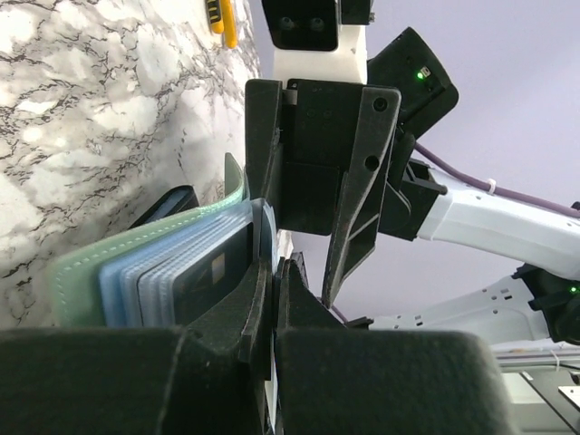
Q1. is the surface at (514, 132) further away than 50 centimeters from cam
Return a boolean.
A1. True

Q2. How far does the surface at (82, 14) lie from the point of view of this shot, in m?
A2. 0.20

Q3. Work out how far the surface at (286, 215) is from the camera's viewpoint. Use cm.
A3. 25

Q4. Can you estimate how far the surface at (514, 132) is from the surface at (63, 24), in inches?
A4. 27

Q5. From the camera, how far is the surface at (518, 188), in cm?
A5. 67

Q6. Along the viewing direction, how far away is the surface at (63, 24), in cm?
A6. 18

